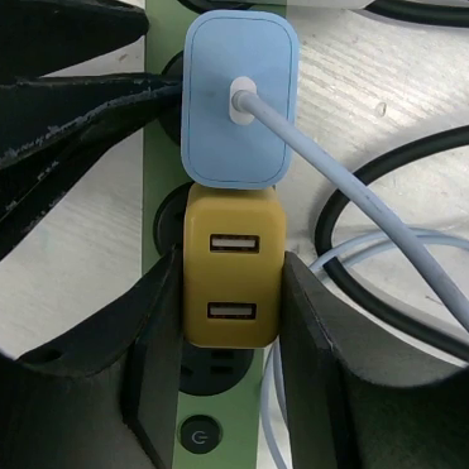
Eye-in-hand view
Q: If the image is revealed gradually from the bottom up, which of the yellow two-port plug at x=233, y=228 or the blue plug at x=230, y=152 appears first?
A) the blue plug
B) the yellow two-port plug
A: B
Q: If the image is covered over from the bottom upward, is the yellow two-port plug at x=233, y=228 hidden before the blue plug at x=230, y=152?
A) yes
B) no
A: A
